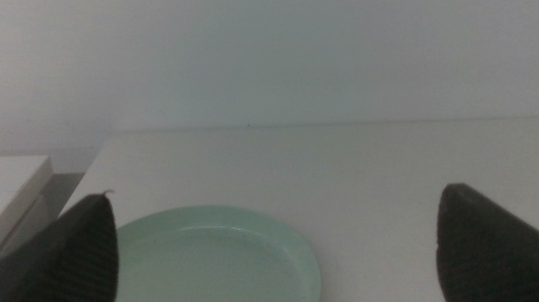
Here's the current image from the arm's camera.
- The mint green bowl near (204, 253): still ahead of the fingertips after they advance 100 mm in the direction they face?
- Yes.
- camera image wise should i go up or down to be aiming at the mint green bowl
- Down.
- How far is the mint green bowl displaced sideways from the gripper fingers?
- Left: 49 mm.
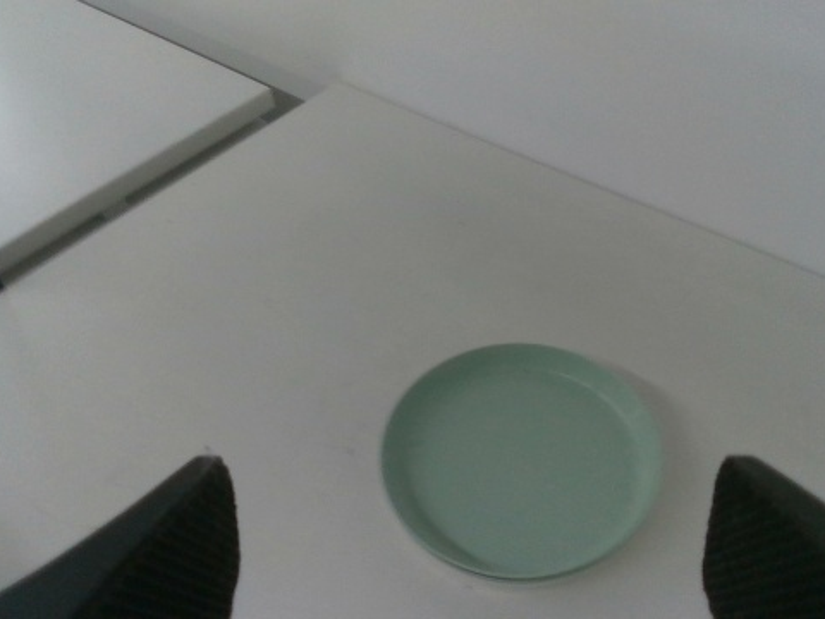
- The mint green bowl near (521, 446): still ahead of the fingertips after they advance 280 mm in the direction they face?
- Yes.
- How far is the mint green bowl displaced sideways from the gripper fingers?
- Right: 57 mm.
